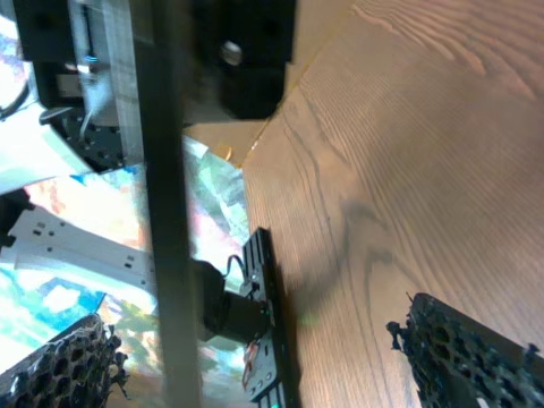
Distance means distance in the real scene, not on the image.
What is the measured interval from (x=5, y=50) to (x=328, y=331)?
0.91 meters

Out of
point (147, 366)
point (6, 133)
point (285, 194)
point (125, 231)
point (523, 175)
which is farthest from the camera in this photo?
point (147, 366)

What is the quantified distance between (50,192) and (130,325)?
0.63m

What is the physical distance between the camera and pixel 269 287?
0.56m

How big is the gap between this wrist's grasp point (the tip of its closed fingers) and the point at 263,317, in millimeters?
439

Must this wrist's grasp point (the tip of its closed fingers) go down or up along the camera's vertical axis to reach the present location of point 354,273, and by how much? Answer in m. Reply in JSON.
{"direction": "down", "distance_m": 0.049}

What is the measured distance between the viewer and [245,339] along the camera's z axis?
505 mm

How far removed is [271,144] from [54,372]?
2.749ft

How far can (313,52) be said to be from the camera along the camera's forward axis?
34.33 inches

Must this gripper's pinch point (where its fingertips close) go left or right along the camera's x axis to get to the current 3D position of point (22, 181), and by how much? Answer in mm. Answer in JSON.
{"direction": "left", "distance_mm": 191}

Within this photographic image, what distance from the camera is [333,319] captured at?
442 millimetres

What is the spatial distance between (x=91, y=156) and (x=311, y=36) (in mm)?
738

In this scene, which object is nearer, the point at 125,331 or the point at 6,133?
the point at 6,133

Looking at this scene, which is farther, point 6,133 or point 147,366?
point 147,366

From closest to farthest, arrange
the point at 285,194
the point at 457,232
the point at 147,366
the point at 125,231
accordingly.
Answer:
the point at 457,232 → the point at 285,194 → the point at 125,231 → the point at 147,366

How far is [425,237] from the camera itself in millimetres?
378

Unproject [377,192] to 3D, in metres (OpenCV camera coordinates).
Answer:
(0.131, -0.015, 0.470)

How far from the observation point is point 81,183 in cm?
99.4

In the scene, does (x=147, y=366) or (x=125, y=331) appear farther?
(x=147, y=366)

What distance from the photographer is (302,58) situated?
0.88 metres

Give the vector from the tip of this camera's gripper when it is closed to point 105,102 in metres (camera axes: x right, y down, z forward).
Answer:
(-0.053, -0.071, 0.034)

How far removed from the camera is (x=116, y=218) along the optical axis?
1.06 meters

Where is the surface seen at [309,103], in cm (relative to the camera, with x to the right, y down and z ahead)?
(7.8, -21.1, 78.0)

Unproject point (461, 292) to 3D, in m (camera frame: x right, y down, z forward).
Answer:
(0.159, 0.075, 0.322)

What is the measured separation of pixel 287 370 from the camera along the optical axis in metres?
0.46

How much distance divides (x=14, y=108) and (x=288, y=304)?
416mm

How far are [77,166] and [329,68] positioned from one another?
2.069ft
